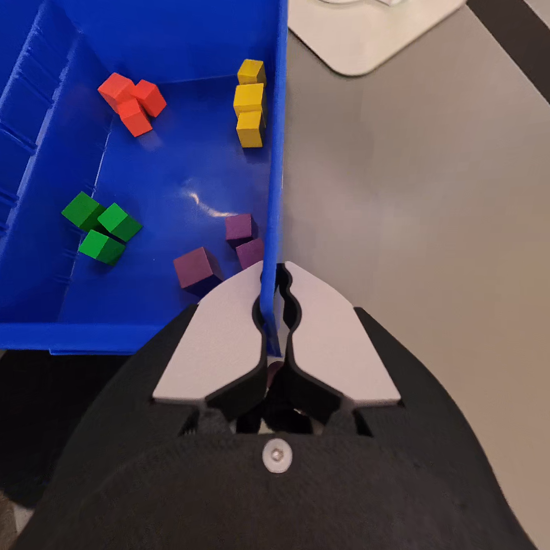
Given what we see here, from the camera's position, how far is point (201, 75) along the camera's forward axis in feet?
0.879

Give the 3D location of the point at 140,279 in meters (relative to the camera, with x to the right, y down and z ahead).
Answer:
(-0.115, 0.004, 0.217)

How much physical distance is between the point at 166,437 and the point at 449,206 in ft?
0.853

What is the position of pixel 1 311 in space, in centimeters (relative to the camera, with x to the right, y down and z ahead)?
(-18.8, 2.5, 17.5)

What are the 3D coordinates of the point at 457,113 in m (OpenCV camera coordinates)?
(0.172, -0.152, 0.236)

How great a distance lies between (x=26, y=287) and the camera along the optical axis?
0.624 feet

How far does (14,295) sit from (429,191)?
0.339m

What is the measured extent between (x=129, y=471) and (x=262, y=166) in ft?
0.758

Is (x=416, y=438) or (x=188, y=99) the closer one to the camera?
(x=416, y=438)

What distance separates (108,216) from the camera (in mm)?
211

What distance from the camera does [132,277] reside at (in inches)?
8.64

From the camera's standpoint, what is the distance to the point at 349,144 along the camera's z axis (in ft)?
0.793

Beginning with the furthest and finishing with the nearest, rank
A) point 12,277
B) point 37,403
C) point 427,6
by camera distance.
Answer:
point 427,6 → point 37,403 → point 12,277

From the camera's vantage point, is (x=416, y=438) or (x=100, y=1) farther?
(x=100, y=1)

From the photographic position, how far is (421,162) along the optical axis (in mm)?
230

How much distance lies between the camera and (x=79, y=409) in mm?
198

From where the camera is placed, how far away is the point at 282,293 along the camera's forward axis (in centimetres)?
12.6

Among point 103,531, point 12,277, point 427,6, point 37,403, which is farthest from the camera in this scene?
point 427,6

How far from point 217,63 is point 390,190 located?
0.698 ft

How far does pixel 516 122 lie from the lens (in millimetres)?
228

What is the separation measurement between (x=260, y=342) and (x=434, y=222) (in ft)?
0.690

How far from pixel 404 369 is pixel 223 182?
0.704 feet

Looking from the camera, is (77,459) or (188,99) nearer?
(77,459)
